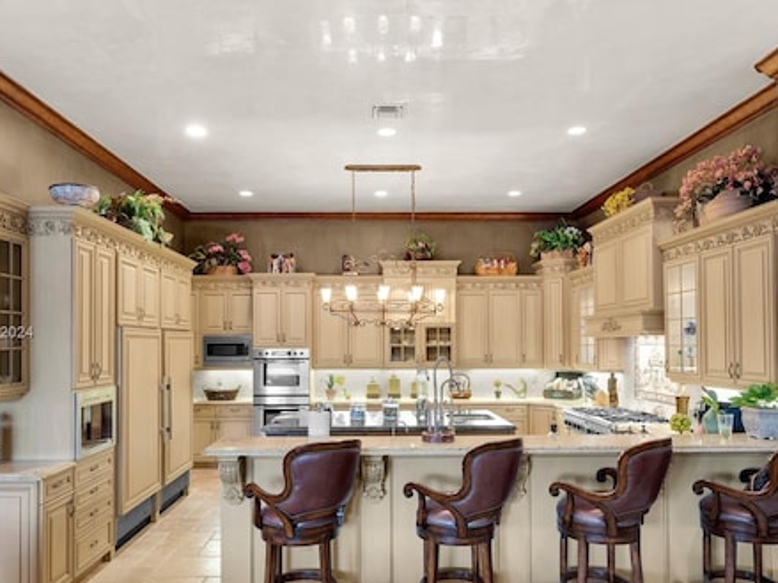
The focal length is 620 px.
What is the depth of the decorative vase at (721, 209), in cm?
403.1
